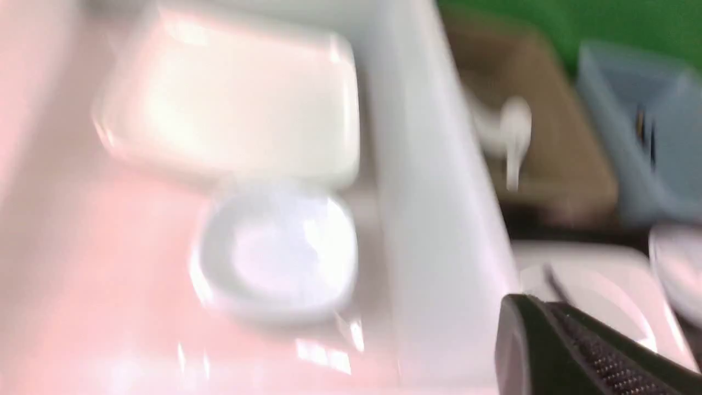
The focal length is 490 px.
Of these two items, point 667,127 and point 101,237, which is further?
point 667,127

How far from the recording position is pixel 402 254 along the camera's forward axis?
462 mm

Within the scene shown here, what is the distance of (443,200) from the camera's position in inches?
16.29

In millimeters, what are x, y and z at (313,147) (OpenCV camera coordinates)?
(-39, -56, 493)

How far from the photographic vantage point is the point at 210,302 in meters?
0.36

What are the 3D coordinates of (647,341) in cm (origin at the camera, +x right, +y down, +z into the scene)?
(31.6, 14.8, 53.4)

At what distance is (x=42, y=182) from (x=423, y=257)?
326mm

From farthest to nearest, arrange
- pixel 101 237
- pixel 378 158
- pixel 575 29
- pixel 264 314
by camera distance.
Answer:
pixel 575 29 → pixel 378 158 → pixel 101 237 → pixel 264 314

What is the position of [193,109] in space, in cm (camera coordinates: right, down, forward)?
(-15.4, -9.1, 47.7)

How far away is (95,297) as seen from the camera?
14.86 inches

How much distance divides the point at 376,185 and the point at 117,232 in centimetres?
25.5

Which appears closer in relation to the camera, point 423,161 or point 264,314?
point 264,314

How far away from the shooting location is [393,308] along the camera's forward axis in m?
0.46

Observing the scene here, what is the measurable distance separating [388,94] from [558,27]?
0.28 metres

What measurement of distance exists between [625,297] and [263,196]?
42.1cm

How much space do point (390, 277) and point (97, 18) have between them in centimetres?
42.2

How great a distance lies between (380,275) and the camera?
1.552 feet

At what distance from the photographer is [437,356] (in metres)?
0.38

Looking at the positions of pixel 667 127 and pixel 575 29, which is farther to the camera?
pixel 667 127

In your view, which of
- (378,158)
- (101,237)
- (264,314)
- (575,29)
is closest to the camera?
(264,314)

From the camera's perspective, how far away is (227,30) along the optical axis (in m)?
0.55

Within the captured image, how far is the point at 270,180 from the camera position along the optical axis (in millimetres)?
409

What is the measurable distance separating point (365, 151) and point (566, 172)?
24.1cm
